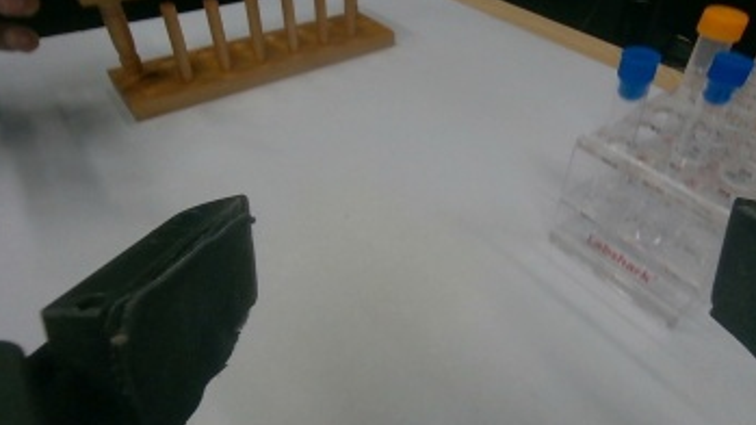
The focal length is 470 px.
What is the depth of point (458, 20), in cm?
53.4
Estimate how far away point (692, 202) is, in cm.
20.0
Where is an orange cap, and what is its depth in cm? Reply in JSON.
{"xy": [720, 27], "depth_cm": 23.4}
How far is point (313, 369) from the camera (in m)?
0.208
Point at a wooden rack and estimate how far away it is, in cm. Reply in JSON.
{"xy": [163, 83], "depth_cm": 36.5}
